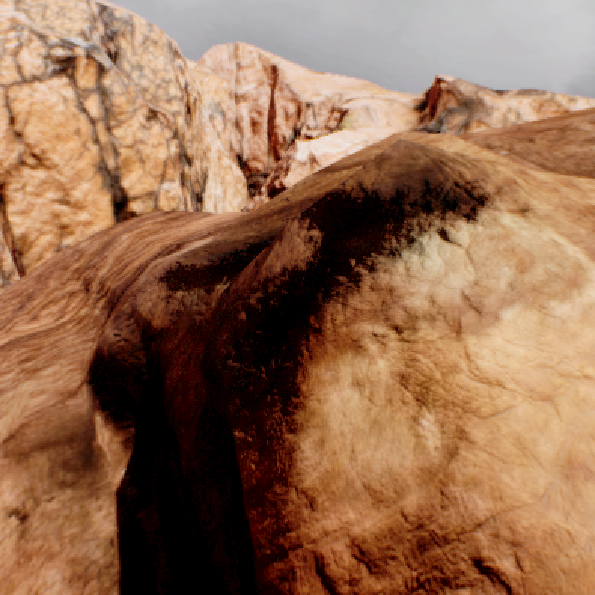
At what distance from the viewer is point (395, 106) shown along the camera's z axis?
39.9m

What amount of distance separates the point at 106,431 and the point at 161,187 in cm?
2838

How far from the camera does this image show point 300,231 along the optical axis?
6.66 feet

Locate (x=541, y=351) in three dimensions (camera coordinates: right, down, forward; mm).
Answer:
(673, 149, 1336)

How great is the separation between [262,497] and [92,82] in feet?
97.8

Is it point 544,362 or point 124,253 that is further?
point 124,253

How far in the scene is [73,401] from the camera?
4.90 m

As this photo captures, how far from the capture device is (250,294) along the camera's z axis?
2096 mm

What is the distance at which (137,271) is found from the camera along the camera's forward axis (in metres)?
5.66

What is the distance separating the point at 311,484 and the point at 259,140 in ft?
151

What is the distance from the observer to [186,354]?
10.7 ft

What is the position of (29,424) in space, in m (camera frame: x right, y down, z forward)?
(-2.60, 1.22, 4.66)

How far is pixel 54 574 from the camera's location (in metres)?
3.34

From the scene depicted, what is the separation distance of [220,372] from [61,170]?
2765cm

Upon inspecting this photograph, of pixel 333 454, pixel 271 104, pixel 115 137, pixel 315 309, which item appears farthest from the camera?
pixel 271 104

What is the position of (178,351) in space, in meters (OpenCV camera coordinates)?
(-0.84, 0.38, 3.41)

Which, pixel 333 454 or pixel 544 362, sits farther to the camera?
pixel 333 454

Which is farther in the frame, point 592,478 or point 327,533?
point 327,533

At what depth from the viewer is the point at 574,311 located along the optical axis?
1368 millimetres

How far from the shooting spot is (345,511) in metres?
1.33

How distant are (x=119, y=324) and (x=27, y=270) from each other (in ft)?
81.3

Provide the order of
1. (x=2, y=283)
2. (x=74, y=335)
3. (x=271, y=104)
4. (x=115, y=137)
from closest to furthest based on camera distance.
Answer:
(x=74, y=335) < (x=2, y=283) < (x=115, y=137) < (x=271, y=104)

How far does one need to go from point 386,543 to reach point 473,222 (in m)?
1.07
